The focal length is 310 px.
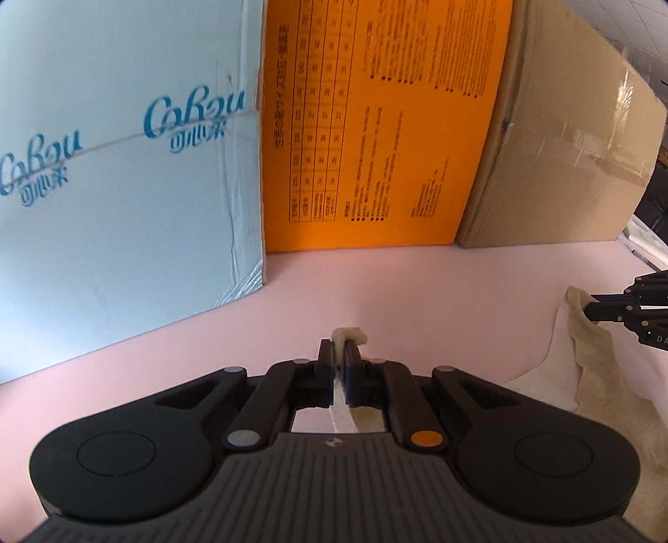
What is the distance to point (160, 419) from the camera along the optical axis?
61mm

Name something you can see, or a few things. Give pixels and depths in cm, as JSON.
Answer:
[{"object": "flat orange printed box", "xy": [375, 125], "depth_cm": 22.2}]

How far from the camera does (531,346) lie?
0.741ft

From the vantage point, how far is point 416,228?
0.297m

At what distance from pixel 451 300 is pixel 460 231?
91 millimetres

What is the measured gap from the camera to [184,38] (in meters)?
0.103

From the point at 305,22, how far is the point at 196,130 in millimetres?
109

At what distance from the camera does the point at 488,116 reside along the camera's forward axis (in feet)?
0.746

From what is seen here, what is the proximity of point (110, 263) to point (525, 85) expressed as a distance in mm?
336

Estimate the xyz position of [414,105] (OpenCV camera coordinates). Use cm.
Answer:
(6.1, -13.2, 21.5)

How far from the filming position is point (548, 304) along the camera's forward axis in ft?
0.876

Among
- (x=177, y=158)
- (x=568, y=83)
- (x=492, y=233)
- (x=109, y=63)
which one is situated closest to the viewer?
(x=109, y=63)

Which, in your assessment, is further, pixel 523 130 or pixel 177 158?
pixel 523 130

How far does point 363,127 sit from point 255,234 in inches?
4.55

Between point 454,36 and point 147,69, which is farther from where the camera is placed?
point 454,36

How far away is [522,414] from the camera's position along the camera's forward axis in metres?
0.061

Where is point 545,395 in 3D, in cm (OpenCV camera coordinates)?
(16.1, 9.4, 18.9)

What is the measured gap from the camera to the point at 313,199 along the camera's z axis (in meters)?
0.256
